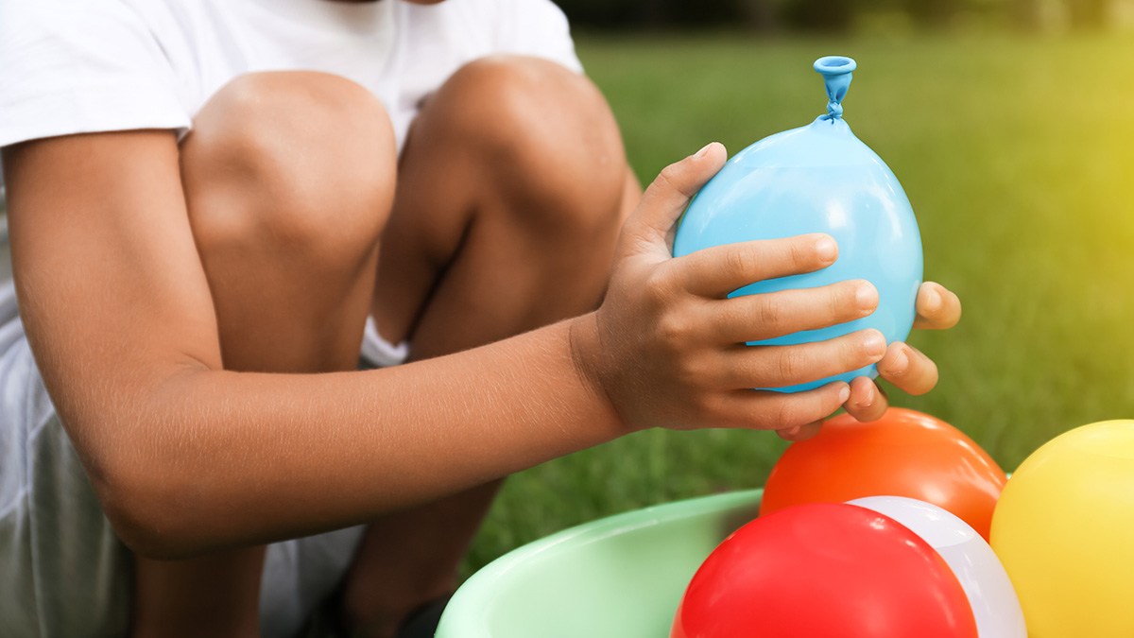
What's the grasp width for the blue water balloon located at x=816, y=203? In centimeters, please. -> about 8.9 centimeters
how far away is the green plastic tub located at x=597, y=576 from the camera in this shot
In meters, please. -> about 0.778 meters
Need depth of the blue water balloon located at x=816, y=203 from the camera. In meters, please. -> about 0.700 meters
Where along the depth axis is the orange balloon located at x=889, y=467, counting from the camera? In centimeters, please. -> about 78.8 centimeters
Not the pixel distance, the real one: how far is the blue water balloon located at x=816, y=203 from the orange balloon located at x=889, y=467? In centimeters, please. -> about 14.0 centimeters
